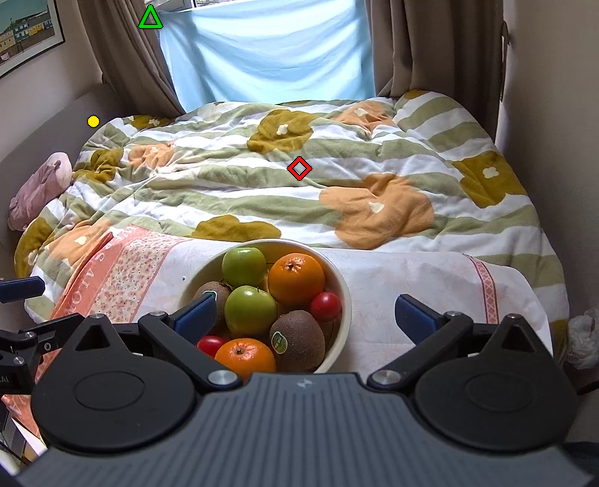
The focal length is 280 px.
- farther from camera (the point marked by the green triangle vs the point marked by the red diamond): The point marked by the green triangle.
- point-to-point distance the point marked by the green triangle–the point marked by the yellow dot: 70.1 cm.
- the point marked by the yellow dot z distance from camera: 115.6 cm.
